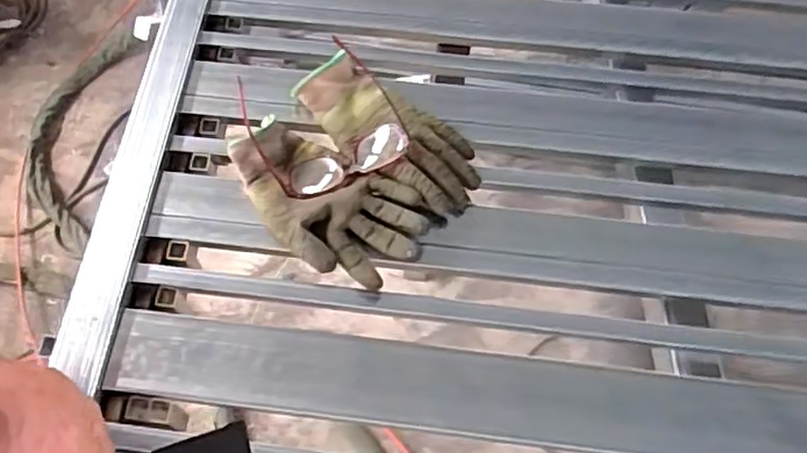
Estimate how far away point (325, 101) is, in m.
0.763
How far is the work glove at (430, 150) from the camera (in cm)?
79.0
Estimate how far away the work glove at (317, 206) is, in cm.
75.5
